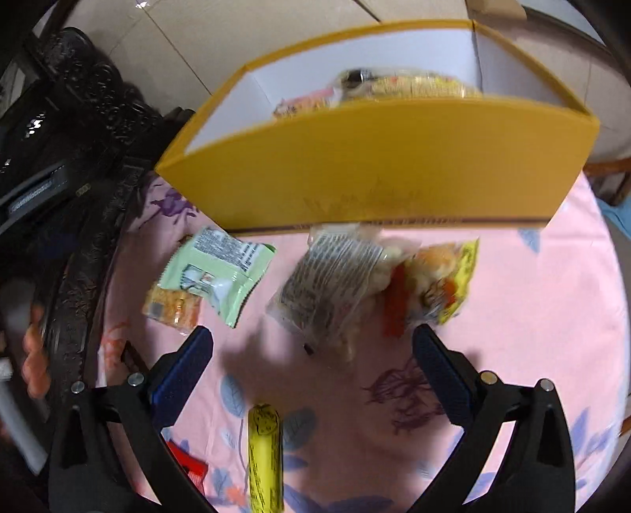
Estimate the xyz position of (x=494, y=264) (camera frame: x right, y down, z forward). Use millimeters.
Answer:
(142, 5, 151)

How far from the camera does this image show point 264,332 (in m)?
0.201

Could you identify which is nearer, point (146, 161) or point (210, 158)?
point (210, 158)

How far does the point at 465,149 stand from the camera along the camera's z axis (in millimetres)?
103

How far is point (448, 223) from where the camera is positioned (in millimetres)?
170

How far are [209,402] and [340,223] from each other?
0.675ft

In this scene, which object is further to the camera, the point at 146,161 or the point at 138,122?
the point at 146,161

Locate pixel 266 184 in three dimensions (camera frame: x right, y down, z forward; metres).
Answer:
(-0.033, -0.053, 0.166)

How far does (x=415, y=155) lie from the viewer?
0.118 m

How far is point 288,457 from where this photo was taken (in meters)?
0.143

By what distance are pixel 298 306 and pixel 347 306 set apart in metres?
0.035

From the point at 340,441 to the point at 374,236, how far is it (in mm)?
155

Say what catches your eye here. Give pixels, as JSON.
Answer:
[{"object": "pink cloth", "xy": [532, 315]}]

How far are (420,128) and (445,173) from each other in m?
0.037

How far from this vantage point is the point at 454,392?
66 millimetres

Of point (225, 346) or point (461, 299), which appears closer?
point (461, 299)

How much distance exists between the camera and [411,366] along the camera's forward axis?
5.82 inches

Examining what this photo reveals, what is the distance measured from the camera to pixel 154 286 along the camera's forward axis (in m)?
0.245
